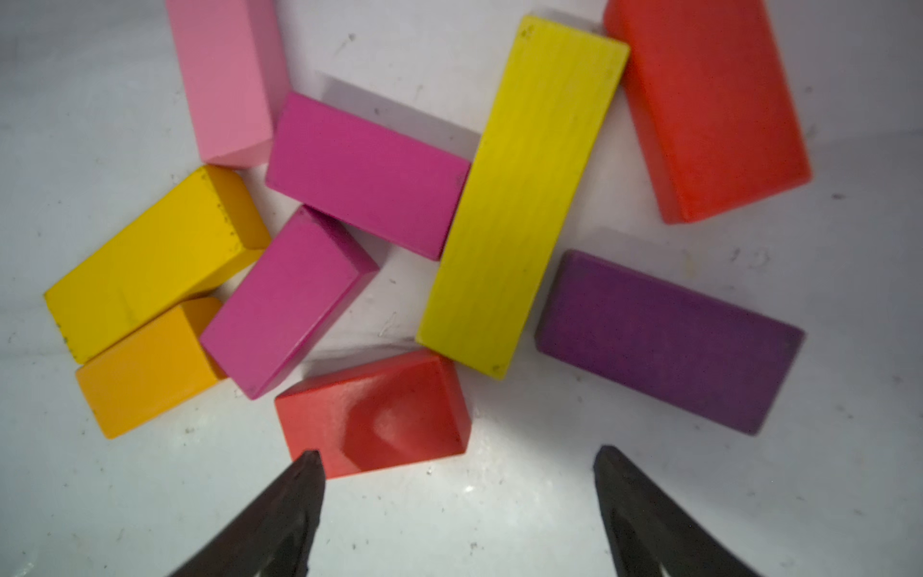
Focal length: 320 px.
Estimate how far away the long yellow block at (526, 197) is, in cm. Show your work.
Real span: about 2.9 cm
Endpoints: (469, 176), (566, 213)
Apparent span = sqrt((566 - 469)^2 + (213 - 176)^2) = 104 px
Distance = focal length * real span / apparent span = 320 * 2.9 / 104 = 8.9 cm
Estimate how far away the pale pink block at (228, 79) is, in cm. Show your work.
Real span: about 3.3 cm
Endpoints: (185, 88), (286, 67)
Apparent span = sqrt((286 - 185)^2 + (88 - 67)^2) = 103 px
Distance = focal length * real span / apparent span = 320 * 3.3 / 103 = 10.3 cm
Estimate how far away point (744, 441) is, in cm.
9.8
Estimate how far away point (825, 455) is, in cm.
9.5
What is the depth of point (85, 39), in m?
0.128
